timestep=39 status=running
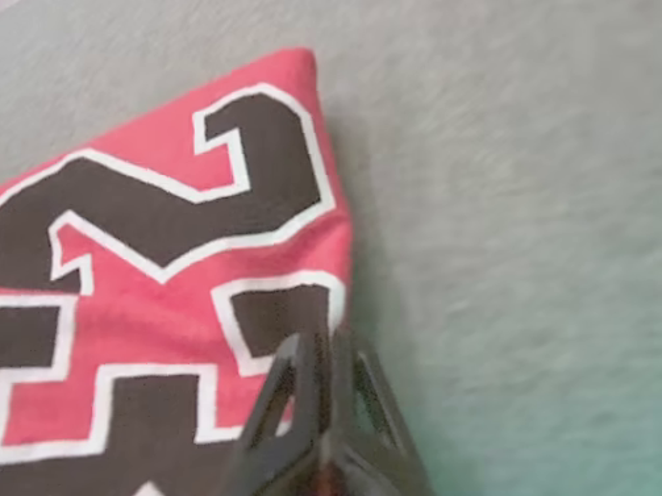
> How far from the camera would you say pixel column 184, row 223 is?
0.120 metres
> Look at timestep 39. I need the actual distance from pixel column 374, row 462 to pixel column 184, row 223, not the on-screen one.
0.064 metres
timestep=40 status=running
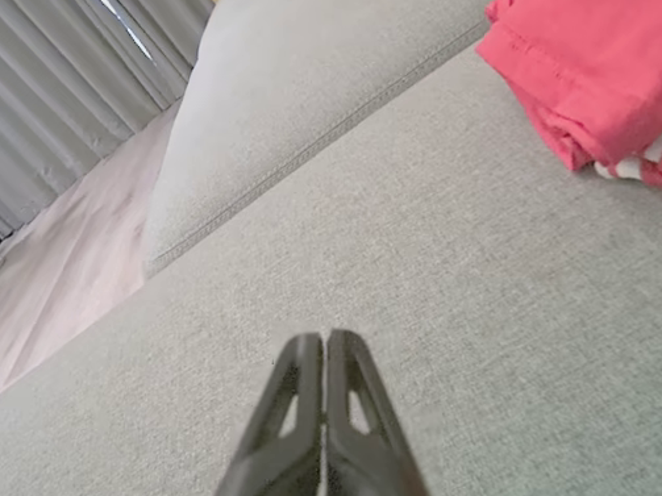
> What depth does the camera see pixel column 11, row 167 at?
3.823 metres
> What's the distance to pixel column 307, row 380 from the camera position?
0.088 metres
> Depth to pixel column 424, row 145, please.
0.350 metres
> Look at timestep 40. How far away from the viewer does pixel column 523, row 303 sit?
0.217 metres
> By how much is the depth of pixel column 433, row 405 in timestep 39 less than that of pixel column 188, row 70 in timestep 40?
3.544 metres
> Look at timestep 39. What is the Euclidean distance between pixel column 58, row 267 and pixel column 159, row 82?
0.089 metres
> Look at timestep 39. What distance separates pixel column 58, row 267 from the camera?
0.130 metres
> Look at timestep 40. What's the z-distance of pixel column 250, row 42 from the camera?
1.049 metres
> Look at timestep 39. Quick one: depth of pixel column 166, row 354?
0.109 metres
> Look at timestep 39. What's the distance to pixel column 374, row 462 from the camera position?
0.073 metres
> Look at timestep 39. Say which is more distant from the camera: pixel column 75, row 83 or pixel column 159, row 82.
pixel column 75, row 83
